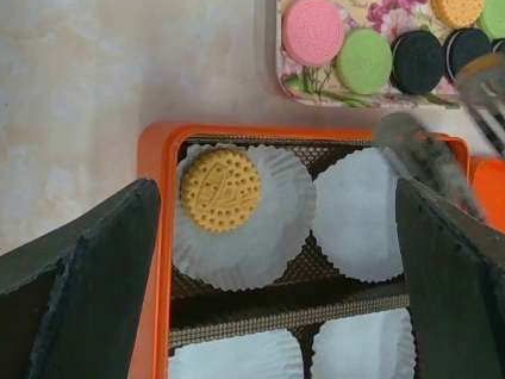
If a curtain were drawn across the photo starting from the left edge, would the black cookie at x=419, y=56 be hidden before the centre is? No
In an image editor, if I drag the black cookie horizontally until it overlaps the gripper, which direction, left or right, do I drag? Left
